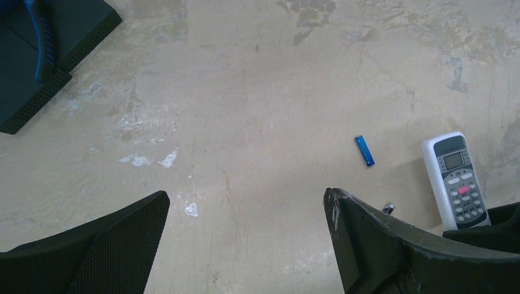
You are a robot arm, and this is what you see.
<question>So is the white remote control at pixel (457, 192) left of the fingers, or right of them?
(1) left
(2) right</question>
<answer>(2) right</answer>
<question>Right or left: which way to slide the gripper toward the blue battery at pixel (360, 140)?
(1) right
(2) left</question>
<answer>(1) right</answer>
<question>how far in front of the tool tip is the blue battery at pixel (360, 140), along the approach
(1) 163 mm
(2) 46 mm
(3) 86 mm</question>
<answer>(1) 163 mm</answer>
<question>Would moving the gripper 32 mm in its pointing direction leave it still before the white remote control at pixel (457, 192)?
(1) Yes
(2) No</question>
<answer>(1) Yes</answer>
